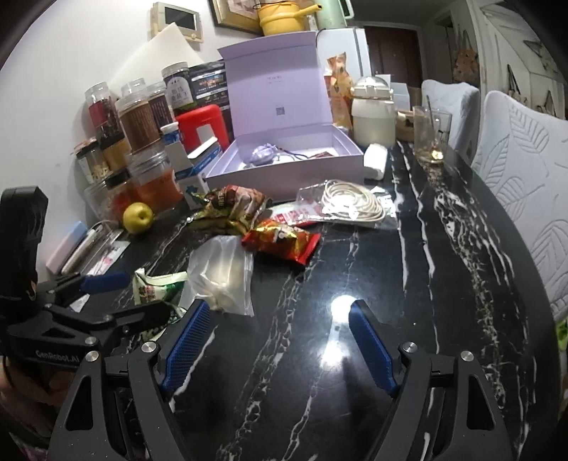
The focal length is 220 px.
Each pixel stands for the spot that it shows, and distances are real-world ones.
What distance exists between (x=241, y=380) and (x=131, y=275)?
21.4cm

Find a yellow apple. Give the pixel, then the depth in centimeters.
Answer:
[138, 216], 29.5 centimeters

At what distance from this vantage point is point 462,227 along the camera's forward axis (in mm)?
202

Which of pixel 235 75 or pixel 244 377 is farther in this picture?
pixel 235 75

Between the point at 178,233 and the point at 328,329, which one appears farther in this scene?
the point at 178,233

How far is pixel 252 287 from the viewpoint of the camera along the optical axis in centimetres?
20.0

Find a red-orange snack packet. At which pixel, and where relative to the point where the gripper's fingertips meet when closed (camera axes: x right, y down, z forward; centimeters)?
[284, 241], offset (0.3, -3.7, 7.3)

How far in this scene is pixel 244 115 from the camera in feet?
1.41

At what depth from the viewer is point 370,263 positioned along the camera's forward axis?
0.641 ft

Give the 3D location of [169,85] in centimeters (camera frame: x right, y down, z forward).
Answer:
(-22.0, -31.1, 31.1)

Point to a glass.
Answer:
[431, 134]

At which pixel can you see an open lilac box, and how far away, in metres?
(284, 174), 0.279 metres

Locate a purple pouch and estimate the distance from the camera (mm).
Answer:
(261, 154), 400 mm

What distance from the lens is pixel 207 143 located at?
340 mm

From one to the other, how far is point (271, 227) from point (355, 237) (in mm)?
92

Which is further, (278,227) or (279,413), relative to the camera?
(278,227)

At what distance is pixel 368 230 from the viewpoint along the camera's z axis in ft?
0.76

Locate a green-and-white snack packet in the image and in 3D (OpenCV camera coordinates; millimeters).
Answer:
(156,287), at (-105, 39, 162)

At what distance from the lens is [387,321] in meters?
0.15

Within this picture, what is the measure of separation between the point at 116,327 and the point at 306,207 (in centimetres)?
23.6

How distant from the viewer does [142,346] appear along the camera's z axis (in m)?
0.07

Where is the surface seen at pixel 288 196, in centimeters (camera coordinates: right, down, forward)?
(1.2, -6.3, 30.0)

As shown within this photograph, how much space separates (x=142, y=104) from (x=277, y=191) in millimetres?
268
